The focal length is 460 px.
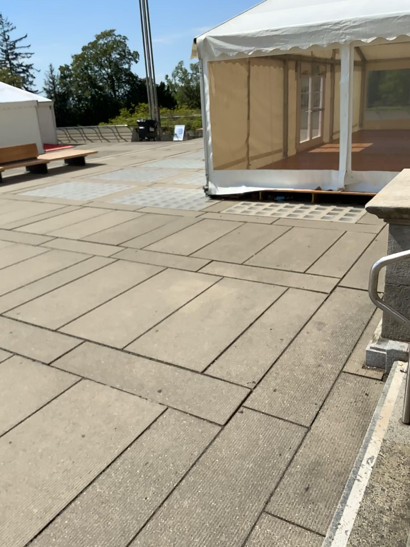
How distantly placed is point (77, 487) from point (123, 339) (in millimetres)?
1511

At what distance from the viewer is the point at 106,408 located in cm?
292

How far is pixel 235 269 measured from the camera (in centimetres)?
498

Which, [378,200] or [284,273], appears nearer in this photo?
[378,200]

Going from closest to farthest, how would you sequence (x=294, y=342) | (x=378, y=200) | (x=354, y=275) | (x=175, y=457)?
1. (x=175, y=457)
2. (x=378, y=200)
3. (x=294, y=342)
4. (x=354, y=275)

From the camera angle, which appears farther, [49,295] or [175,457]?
[49,295]

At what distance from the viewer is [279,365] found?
324 cm

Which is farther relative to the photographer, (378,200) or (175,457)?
(378,200)

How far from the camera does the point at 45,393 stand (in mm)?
3109

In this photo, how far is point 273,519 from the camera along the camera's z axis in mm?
2062

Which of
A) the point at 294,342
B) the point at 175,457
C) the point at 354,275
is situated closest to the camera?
the point at 175,457

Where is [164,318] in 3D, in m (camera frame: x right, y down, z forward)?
(-0.35, 0.45, 4.03)

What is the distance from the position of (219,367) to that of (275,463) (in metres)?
0.96

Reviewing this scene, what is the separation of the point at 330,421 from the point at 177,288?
228cm

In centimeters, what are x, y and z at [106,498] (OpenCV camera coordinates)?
(-47, 112, 224)

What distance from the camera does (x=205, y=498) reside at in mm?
2211

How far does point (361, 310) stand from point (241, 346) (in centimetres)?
120

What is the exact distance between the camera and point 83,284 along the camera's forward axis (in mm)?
4918

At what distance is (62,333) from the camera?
3.92m

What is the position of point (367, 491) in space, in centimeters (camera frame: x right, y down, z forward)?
(72, 99, 203)

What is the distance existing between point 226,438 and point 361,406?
85cm

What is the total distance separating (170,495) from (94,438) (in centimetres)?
65

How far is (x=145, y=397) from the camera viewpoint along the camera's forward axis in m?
3.00
